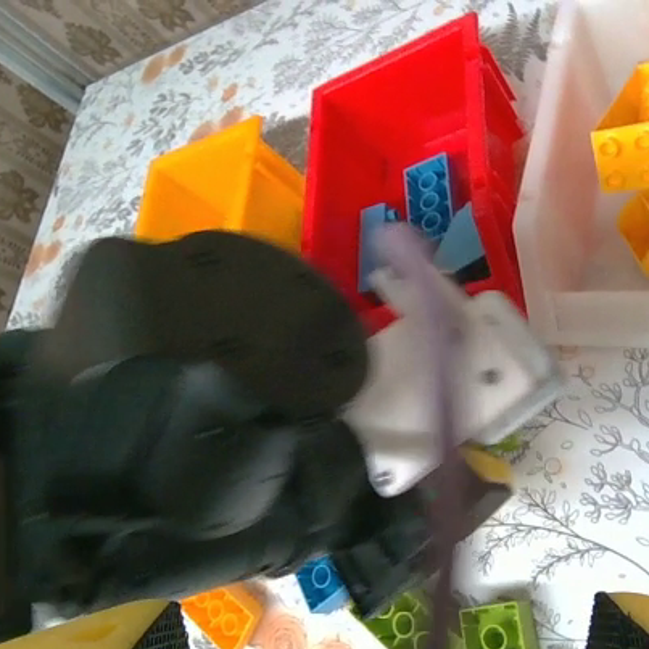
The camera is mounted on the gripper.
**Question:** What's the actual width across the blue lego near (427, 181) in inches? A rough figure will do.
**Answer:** 1 inch

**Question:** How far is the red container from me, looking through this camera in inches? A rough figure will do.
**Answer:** 16 inches

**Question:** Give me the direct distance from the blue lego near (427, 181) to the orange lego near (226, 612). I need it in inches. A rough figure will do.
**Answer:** 12 inches

